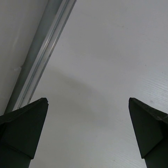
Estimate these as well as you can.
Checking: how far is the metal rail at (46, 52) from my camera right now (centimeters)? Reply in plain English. The metal rail at (46, 52) appears at a camera distance of 35 centimeters.
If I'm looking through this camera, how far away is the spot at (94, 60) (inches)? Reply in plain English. Looking through the camera, the spot at (94, 60) is about 12 inches away.
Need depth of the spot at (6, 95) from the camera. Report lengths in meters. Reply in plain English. The spot at (6, 95) sits 0.39 meters from the camera.
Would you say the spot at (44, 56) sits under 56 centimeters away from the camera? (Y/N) Y
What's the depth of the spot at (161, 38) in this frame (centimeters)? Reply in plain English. Relative to the camera, the spot at (161, 38) sits at a depth of 27 centimeters.
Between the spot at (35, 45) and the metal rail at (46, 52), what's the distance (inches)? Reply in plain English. The straight-line distance between the spot at (35, 45) and the metal rail at (46, 52) is 3 inches.
